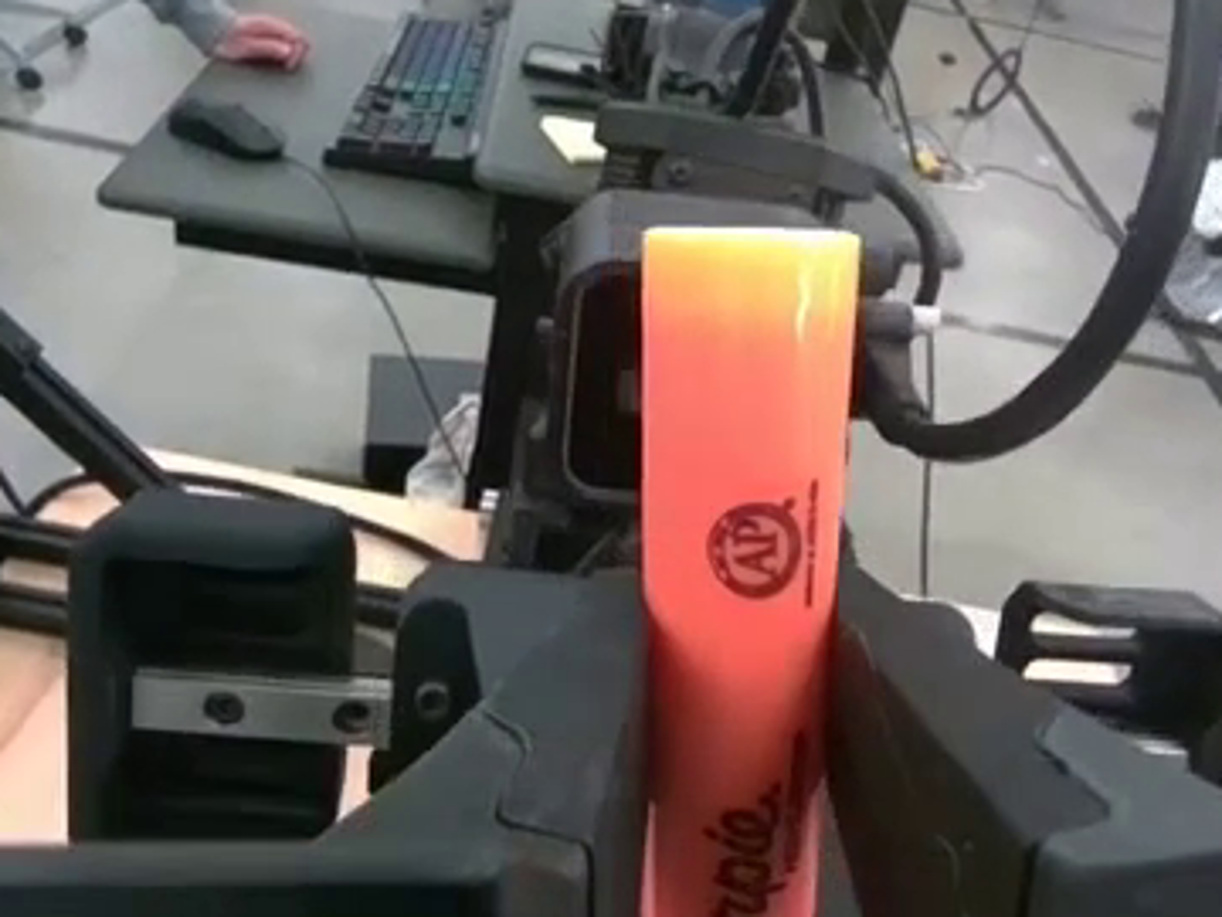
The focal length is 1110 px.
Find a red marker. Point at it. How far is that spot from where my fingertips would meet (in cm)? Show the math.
Where the fingertips would meet: pixel (729, 604), depth ~ 10.9 cm
Red marker: pixel (745, 286), depth ~ 8.6 cm
Ahead = object depth - fingertip depth = 8.6 - 10.9 = -2.3 cm
Right of the fingertips ~ -0.1 cm
Down from the fingertips ~ -2.9 cm
Distance = sqrt(ahead**2 + right**2 + down**2) = sqrt((-2.3)**2 + (-0.1)**2 + (-2.9)**2) = 3.7 cm
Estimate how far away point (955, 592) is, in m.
2.170
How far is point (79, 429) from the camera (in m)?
0.563
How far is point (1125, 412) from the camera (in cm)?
287.5
